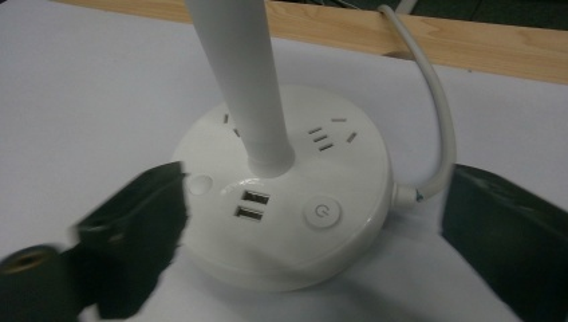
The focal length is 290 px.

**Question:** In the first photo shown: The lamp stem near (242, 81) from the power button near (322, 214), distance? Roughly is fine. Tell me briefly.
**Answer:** From the lamp stem near (242, 81) to the power button near (322, 214) it is 65 mm.

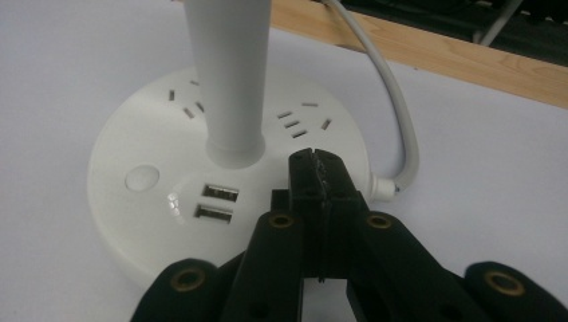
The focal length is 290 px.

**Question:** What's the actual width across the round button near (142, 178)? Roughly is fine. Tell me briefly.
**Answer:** The width of the round button near (142, 178) is 12 mm.

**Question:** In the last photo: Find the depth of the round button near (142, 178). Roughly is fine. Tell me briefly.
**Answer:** The range from the camera to the round button near (142, 178) is 110 mm.

